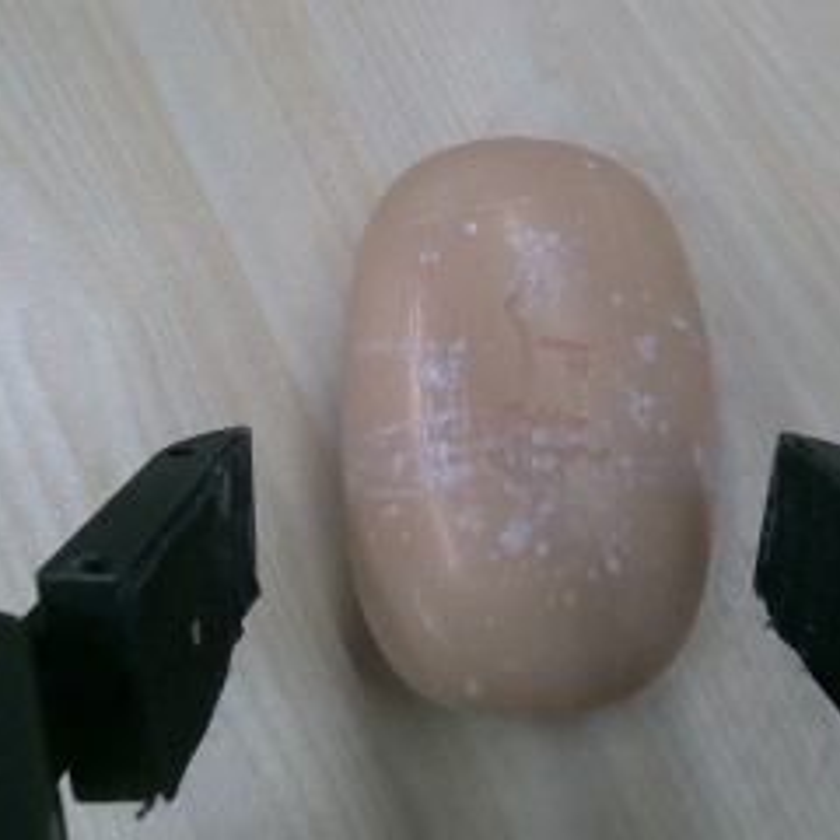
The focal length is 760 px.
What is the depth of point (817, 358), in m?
0.142
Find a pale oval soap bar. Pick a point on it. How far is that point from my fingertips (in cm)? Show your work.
Where the fingertips would meet: pixel (492, 463), depth ≈ 11.2 cm
Pale oval soap bar: pixel (530, 404), depth ≈ 11.0 cm
Forward = object depth − fingertip depth = 11.0 − 11.2 = -0.2 cm
Right of the fingertips ≈ 0.5 cm
Down from the fingertips ≈ -0.9 cm
Distance = √(forward² + right² + down²) = √((-0.2)² + 0.5² + (-0.9)²) = 1.0 cm
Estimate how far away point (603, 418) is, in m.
0.110
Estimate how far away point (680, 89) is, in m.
0.150
